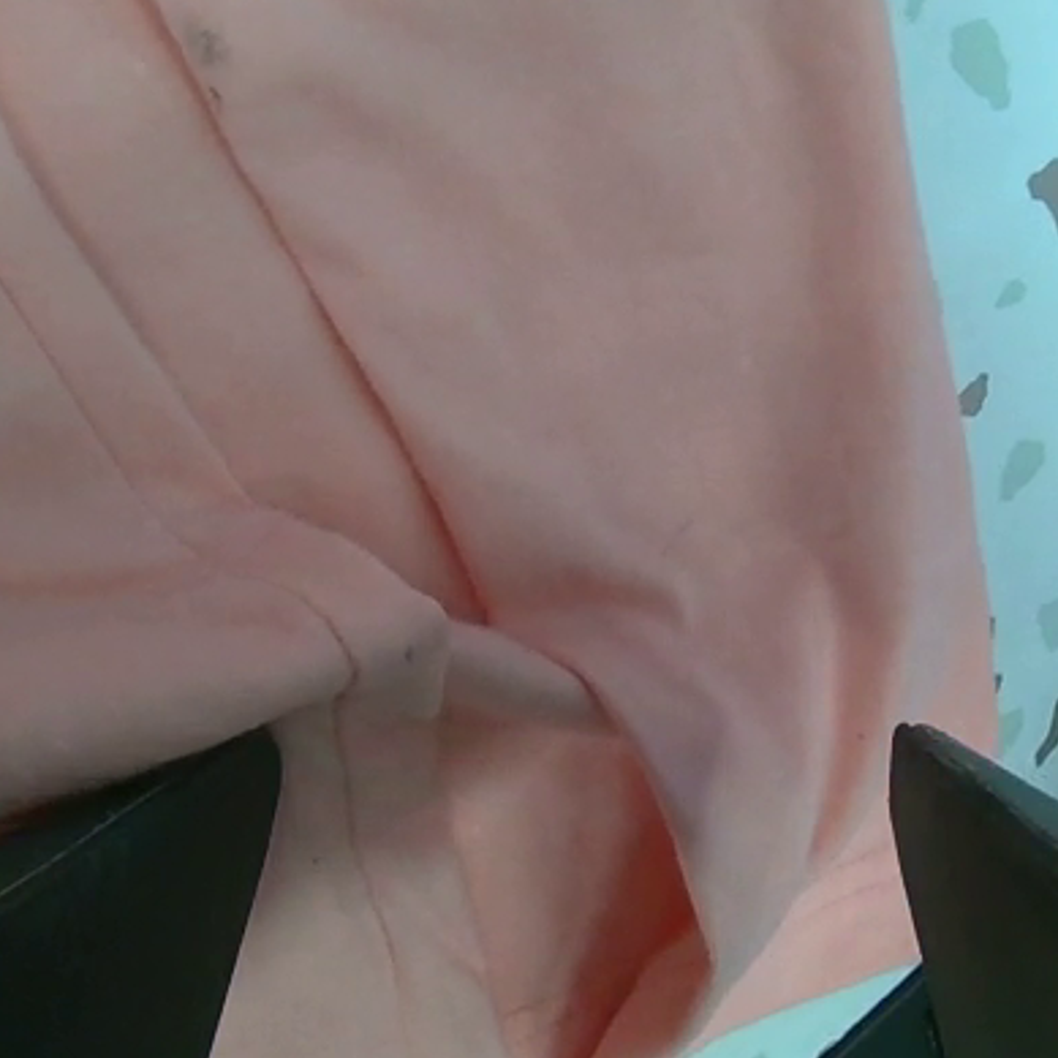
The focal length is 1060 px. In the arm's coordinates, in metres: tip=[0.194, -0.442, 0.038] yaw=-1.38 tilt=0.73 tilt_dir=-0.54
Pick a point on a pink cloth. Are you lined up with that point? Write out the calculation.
Pink cloth: at (360, 330)
Going straight down, the gripper lands at: (536, 712)
Error right in the image: about -0.020 m
Error up in the image: about 0.056 m
Image right, in the arm's axes = (cos(yaw), sin(yaw)) = (cos(-1.38), sin(-1.38)) = (0.190, -0.982)
Image up, in the arm's axes = (-sin(yaw), cos(yaw)) = (0.982, 0.190)
Move = error right * image right + error up * image up = -0.020 * (0.190, -0.982) + 0.056 * (0.982, 0.190) = (0.051, 0.030) m
New position = tip + move = (0.194, -0.442) + (0.051, 0.030) = (0.245, -0.412) m
Length of the move = sqrt(0.051^2 + 0.030^2) = 0.059 m
Lined up (within 0.02 m)? 0.059 >= 0.02, so no
